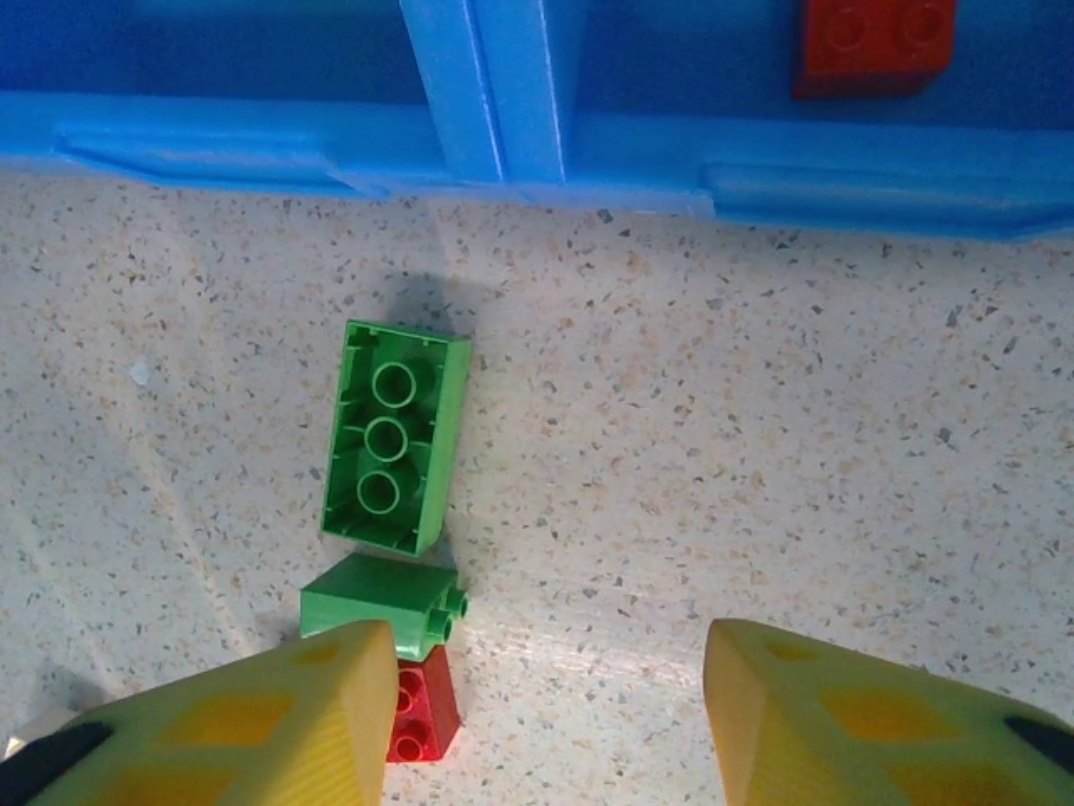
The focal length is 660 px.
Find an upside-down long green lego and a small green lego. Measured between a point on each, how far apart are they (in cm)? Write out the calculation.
Upside-down long green lego: pixel (395, 437), depth ≈ 19.6 cm
Small green lego: pixel (381, 601), depth ≈ 18.6 cm
Difference in the image plane ≈ 4.6 cm
Depth difference = 19.6 - 18.6 = 1.0 cm
Total distance = sqrt(difference in the image plane^2 + depth difference^2) = sqrt(4.6^2 + 1.0^2) = 4.7 cm
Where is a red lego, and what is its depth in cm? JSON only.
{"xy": [422, 707], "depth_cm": 19.9}
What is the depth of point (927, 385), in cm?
17.8
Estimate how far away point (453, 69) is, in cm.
11.2
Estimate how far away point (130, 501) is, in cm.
23.3
